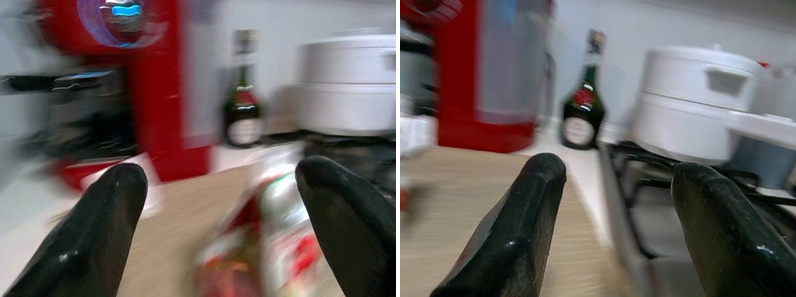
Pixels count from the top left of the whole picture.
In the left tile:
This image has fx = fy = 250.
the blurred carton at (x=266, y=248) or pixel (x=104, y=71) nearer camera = the blurred carton at (x=266, y=248)
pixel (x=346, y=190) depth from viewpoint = 7.1 centimeters
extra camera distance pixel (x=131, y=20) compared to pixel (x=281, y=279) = 15.1 centimeters
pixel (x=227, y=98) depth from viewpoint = 55.5 centimeters
